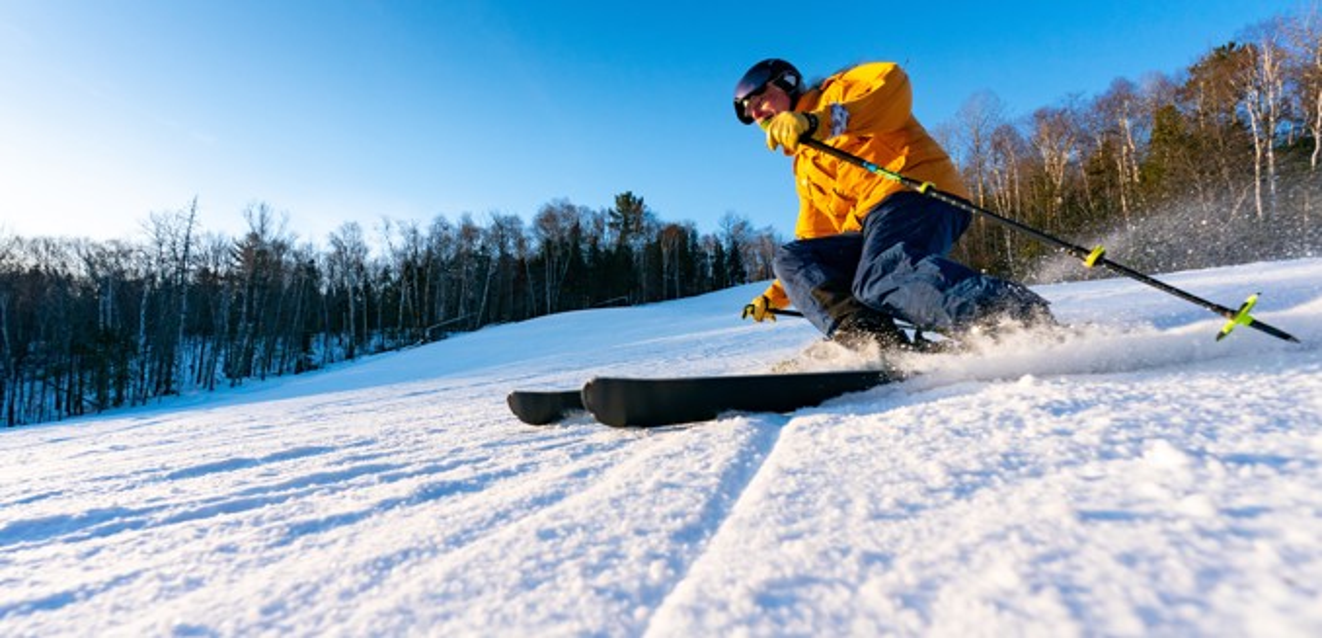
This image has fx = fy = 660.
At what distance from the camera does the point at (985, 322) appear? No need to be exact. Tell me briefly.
The point at (985, 322) is at a depth of 1.44 metres.
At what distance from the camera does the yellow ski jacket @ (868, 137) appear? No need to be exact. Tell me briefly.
The yellow ski jacket @ (868, 137) is at a depth of 1.92 metres.
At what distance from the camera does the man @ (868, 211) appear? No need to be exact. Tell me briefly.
The man @ (868, 211) is at a depth of 1.89 metres.
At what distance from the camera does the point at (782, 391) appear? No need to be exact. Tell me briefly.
The point at (782, 391) is at a depth of 1.39 metres.
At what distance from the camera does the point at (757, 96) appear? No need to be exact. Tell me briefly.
The point at (757, 96) is at a depth of 2.04 metres.
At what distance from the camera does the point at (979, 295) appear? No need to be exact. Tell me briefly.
The point at (979, 295) is at a depth of 1.44 metres.
